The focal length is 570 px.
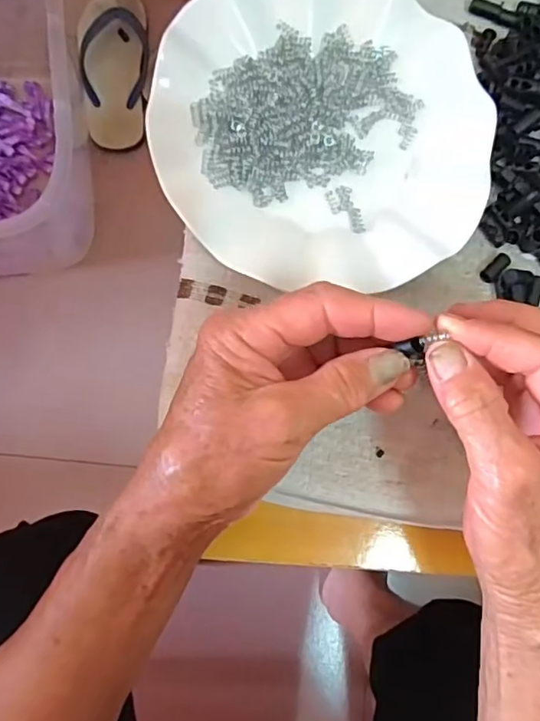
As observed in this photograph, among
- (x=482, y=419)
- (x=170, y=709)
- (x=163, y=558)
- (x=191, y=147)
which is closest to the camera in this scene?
(x=482, y=419)

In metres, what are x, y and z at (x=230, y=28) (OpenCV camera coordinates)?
(-0.021, -0.182, 0.312)

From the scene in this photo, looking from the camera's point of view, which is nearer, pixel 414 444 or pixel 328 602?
pixel 414 444

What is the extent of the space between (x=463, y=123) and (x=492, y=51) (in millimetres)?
54

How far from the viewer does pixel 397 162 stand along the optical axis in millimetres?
324

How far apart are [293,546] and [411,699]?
37.6 cm

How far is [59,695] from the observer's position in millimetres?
256

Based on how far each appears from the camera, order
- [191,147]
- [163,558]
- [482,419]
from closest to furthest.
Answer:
[482,419]
[163,558]
[191,147]

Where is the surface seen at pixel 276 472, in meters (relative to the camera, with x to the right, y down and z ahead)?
(0.003, 0.044, 0.227)

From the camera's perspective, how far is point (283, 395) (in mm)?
226

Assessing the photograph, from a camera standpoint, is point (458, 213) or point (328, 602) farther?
point (328, 602)

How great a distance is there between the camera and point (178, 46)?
0.304 meters

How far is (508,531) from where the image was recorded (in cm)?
21.7

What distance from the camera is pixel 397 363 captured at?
0.791 ft

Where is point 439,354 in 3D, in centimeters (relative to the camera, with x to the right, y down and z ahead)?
(7.2, -0.2, 23.5)

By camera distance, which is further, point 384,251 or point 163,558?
point 384,251

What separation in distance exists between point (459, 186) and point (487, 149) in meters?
0.026

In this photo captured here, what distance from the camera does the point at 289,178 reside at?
0.315 metres

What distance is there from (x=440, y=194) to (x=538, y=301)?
8.5 cm

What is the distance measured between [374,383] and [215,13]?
221 millimetres

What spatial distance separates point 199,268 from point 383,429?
134mm

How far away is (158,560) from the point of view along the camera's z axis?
0.799 feet

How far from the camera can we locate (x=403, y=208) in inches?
12.47
